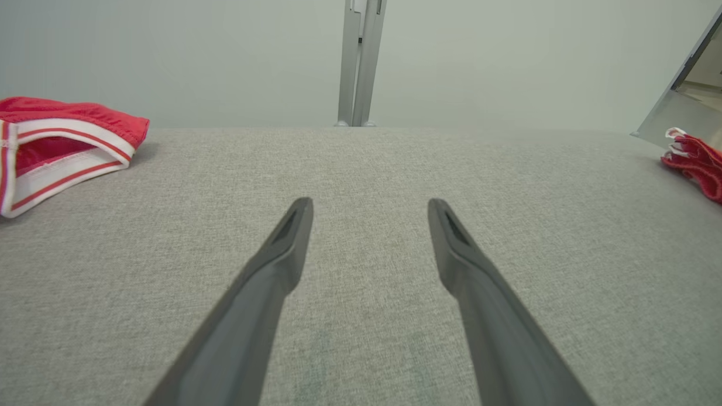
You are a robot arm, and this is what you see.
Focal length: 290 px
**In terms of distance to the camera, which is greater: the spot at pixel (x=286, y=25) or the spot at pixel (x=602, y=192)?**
spot at pixel (x=286, y=25)

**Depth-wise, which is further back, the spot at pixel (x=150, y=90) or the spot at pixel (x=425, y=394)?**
spot at pixel (x=150, y=90)

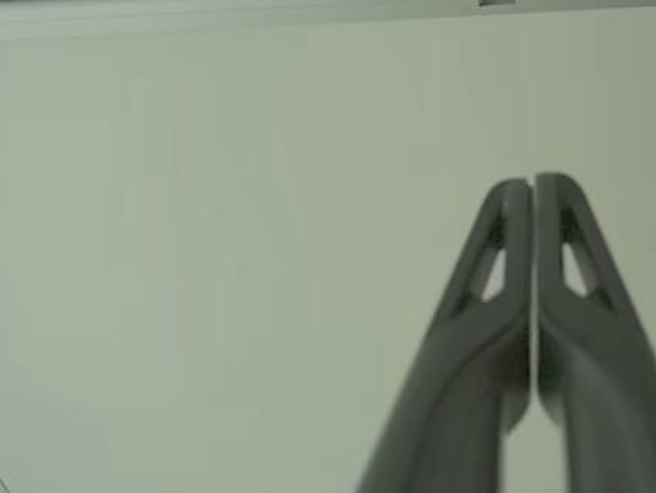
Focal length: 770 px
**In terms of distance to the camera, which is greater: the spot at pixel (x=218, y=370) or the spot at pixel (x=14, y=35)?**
spot at pixel (x=218, y=370)

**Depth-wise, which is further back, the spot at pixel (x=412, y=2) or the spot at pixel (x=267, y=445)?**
spot at pixel (x=267, y=445)

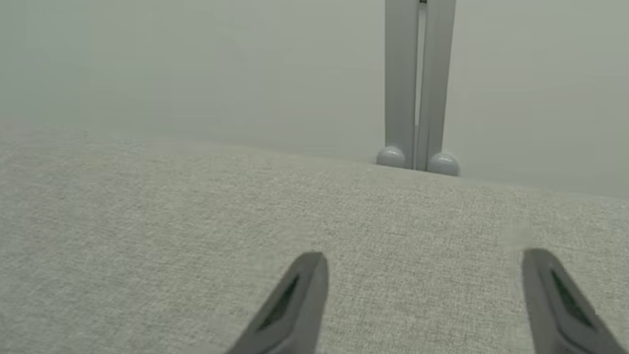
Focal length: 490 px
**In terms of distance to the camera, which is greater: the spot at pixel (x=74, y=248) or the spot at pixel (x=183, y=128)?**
spot at pixel (x=183, y=128)

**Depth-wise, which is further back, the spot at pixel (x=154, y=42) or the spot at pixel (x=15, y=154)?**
spot at pixel (x=154, y=42)

